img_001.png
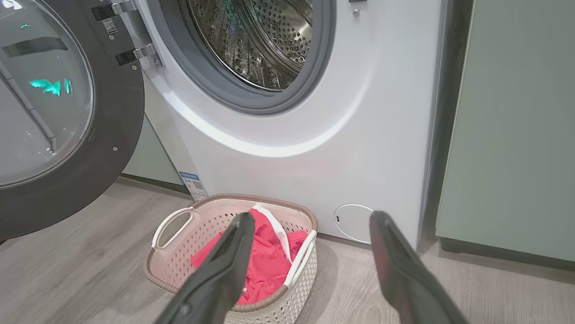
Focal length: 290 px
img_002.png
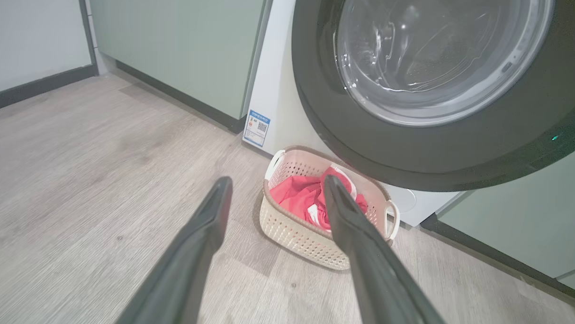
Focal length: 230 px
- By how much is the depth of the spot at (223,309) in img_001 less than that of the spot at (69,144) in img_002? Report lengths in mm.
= 531
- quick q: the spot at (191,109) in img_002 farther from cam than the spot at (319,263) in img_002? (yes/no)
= Yes.
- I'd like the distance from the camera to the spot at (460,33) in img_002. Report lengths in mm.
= 438
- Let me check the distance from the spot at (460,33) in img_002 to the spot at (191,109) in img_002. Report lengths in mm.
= 814
